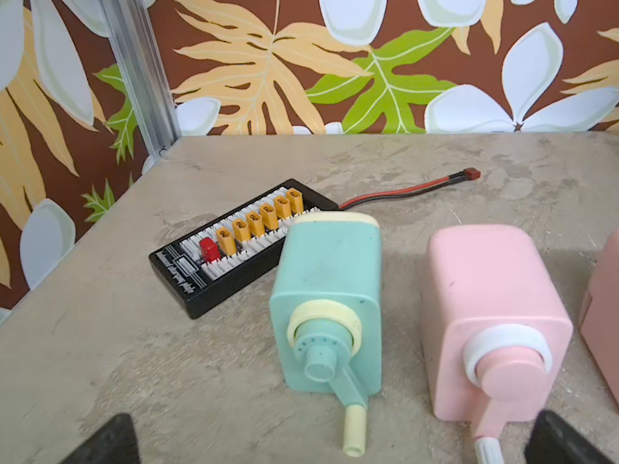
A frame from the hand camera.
What's the distance from the claw tips to the pink pencil sharpener located at x=493, y=315?
About 9.5 centimetres from the pink pencil sharpener located at x=493, y=315.
